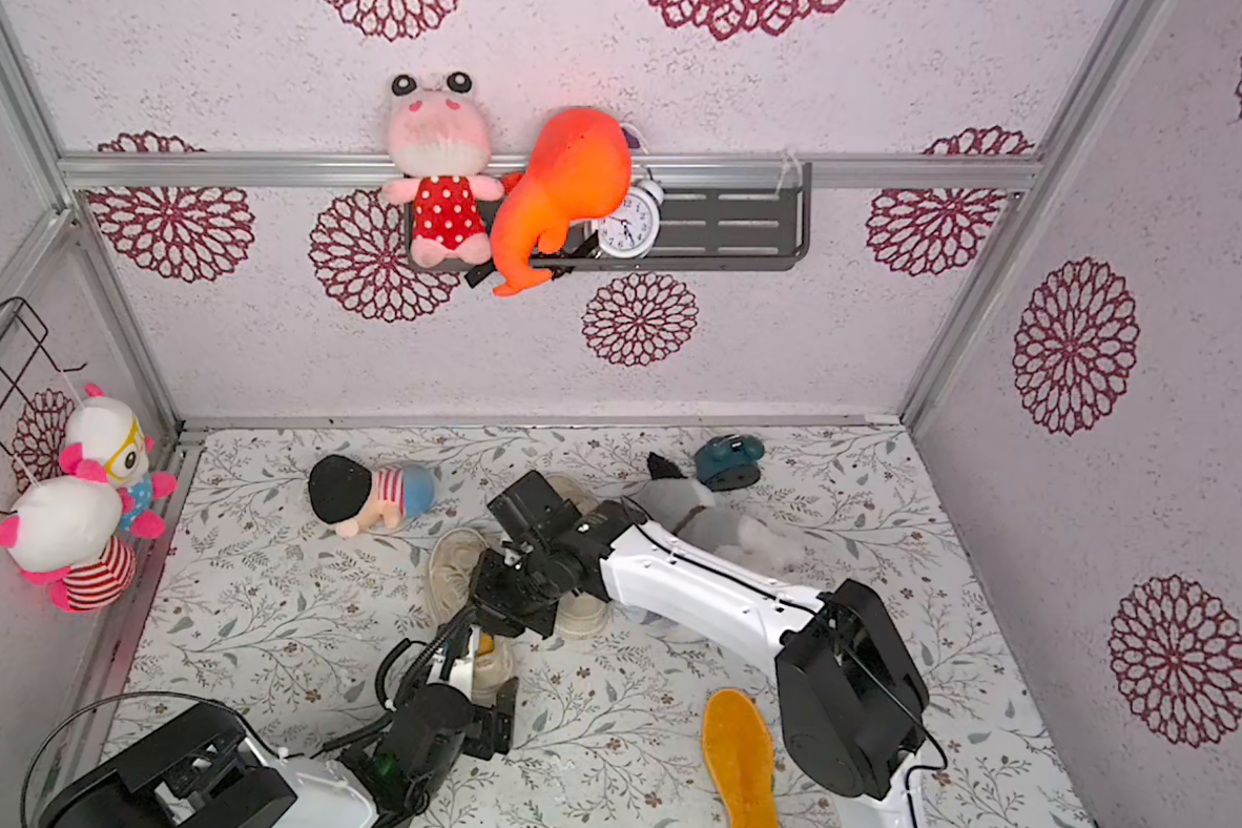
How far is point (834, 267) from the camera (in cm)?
108.4
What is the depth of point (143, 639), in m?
0.995
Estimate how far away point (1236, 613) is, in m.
0.733
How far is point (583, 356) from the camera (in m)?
1.204
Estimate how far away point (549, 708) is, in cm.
93.5
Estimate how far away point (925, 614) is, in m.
1.021
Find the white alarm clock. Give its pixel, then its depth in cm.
(626, 235), 91.9 cm
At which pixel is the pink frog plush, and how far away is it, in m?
(439, 140), 0.838 m
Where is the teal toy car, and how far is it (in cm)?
(722, 462), 110.4 cm
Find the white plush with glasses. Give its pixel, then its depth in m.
(103, 439), 0.954 m
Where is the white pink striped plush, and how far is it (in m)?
(63, 536), 0.865 m
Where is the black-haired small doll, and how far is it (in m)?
(351, 497), 1.060 m
